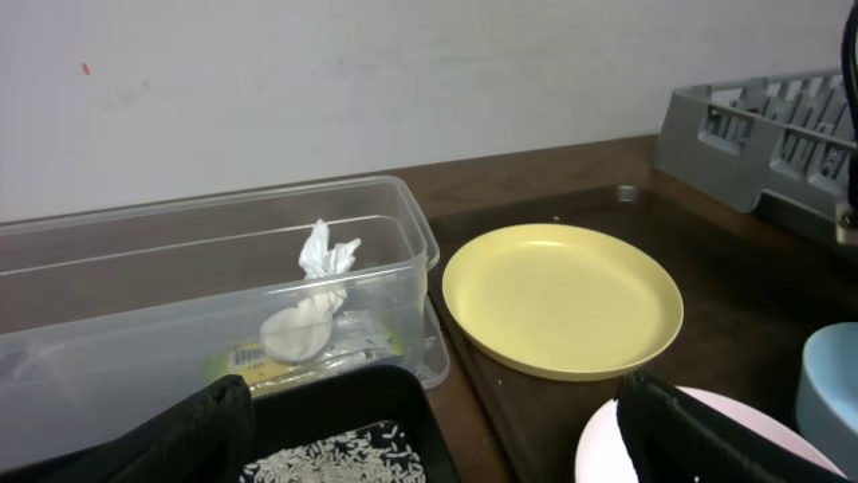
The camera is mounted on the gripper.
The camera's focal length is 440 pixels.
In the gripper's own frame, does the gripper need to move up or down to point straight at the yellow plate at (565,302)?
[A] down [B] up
A
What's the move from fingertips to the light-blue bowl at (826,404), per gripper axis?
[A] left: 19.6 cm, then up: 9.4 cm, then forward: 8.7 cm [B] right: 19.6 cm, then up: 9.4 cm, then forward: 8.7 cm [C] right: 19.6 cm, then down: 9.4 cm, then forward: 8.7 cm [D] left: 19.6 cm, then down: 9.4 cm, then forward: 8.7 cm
C
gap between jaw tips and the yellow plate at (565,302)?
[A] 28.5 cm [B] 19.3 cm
A
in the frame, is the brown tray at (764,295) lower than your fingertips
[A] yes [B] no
B
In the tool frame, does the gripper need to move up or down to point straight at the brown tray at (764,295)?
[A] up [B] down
B
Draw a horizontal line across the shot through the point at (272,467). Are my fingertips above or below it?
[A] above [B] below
A
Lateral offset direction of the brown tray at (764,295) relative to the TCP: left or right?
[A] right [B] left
A
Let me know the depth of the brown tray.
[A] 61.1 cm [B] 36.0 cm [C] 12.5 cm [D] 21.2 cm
B
